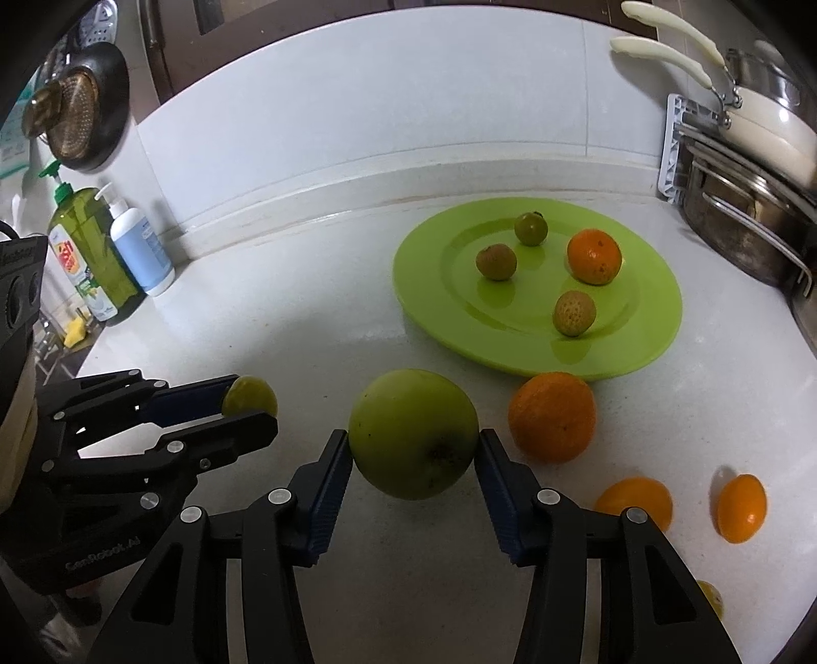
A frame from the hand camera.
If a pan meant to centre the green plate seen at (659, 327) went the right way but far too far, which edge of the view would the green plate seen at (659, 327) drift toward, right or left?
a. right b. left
b.
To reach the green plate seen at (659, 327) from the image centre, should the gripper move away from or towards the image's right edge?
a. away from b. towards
b.
